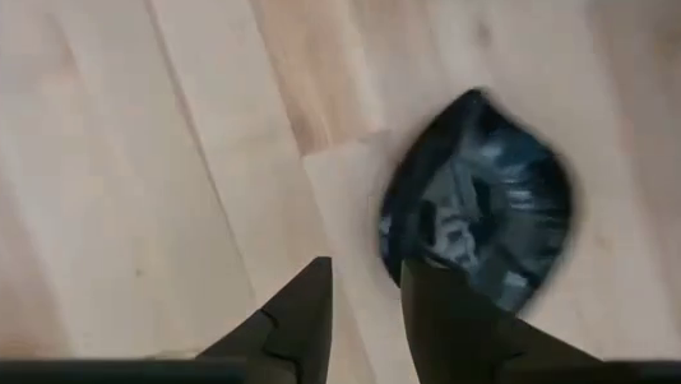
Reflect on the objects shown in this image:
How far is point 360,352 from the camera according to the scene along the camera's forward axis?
196 millimetres

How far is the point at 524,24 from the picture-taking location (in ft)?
0.65

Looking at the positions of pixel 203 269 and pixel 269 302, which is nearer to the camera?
pixel 269 302

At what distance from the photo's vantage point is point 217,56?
7.53 inches

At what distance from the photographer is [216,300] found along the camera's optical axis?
193 mm

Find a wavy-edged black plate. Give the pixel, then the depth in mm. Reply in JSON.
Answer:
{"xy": [477, 202], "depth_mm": 176}

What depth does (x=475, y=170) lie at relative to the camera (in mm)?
176

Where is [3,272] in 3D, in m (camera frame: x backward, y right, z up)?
(-0.188, -0.160, -0.038)

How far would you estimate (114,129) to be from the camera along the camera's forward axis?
0.19 metres

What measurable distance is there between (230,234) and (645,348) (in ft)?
0.69

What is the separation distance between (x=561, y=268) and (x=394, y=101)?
0.372 ft

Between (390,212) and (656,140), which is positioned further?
(656,140)

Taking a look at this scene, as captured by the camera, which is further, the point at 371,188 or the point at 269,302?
the point at 371,188

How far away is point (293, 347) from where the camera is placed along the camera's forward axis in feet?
0.20

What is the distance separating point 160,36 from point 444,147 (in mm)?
138

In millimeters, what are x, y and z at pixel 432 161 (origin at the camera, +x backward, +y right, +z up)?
(-176, 39, 13)

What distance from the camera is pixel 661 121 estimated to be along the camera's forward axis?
20.0 centimetres

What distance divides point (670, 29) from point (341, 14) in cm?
15.6
